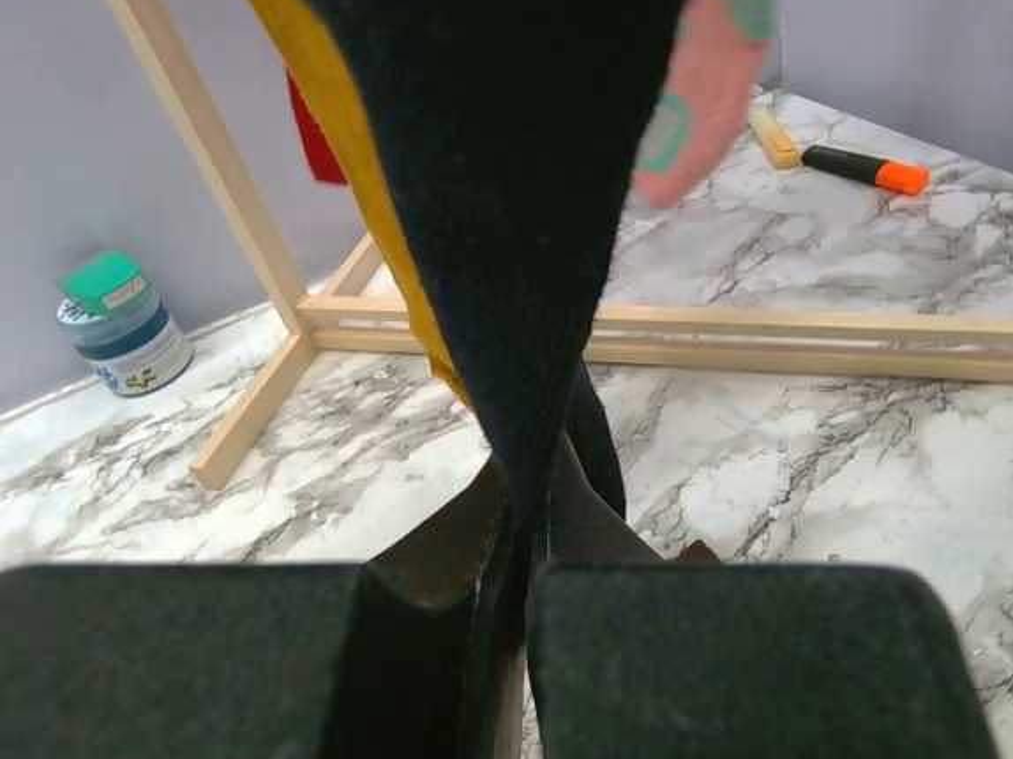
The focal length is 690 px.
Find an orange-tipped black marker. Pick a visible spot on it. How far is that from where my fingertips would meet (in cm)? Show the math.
Where the fingertips would meet: pixel (539, 446), depth: about 14.9 cm
Orange-tipped black marker: pixel (860, 168), depth: about 58.0 cm
Ahead = object depth - fingertip depth = 58.0 - 14.9 = 43.1 cm
Right of the fingertips: about 25.1 cm
Down from the fingertips: about -17.9 cm
Straight-line distance = sqrt(ahead^2 + right^2 + down^2) = sqrt(43.1^2 + 25.1^2 + (-17.9)^2) = 53.0 cm
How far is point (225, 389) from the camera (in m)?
0.506
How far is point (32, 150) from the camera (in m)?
0.455
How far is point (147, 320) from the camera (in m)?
0.494
